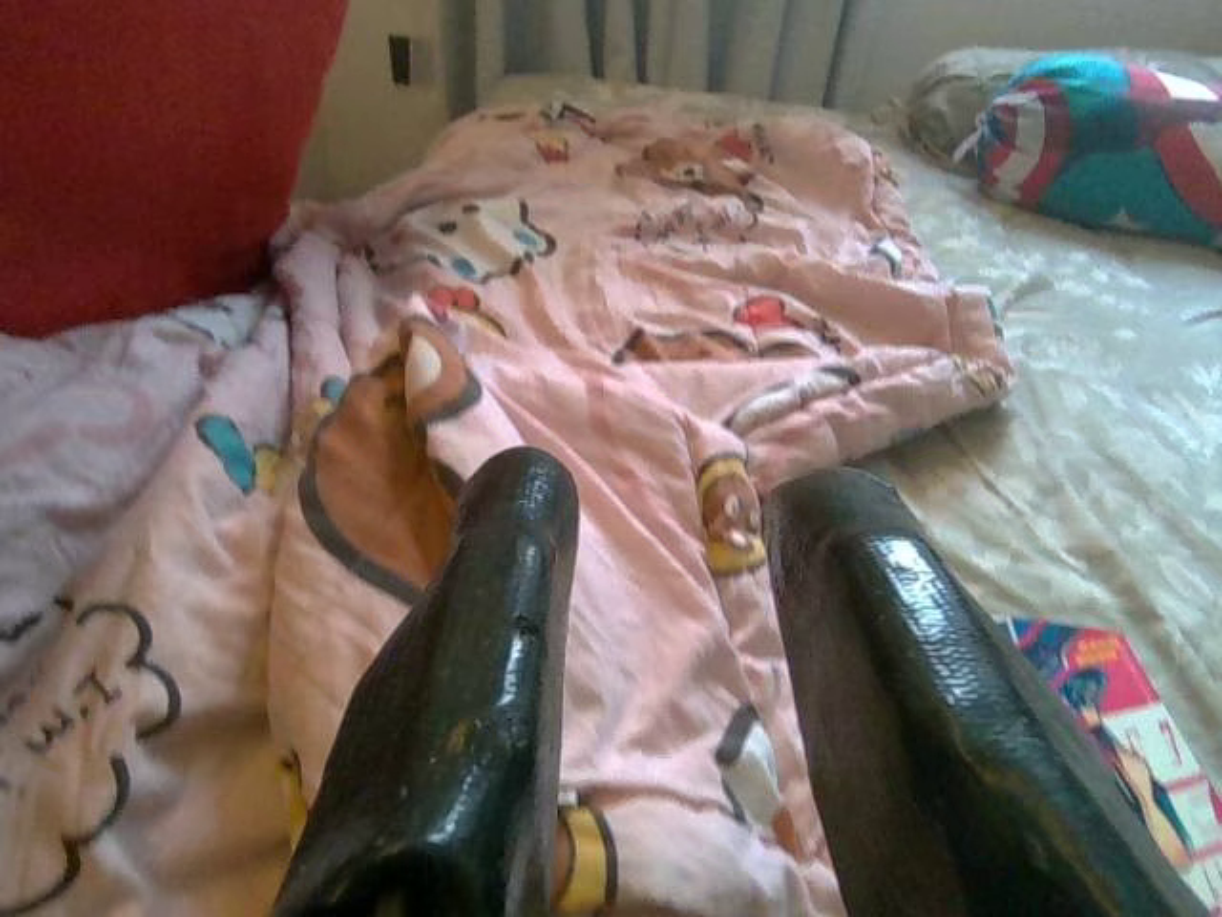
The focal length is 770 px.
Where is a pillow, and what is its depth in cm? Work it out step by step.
Position in the image: (1093, 138)
Opposite edges: (1093, 226), (1119, 60)
Size in pixels = √((1119 - 1093)² + (226 - 60)²) = 168 px
Actual size ≈ 19.9 cm
Distance from the camera = focal length · actual size / size in pixels = 770 · 19.9 / 168 = 91.2 cm
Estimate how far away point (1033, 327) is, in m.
0.76
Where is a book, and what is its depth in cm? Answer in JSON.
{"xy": [1093, 669], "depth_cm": 42.7}
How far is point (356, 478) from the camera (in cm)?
35.2
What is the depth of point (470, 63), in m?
1.30
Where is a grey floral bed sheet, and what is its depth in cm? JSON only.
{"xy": [1072, 497], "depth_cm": 55.8}
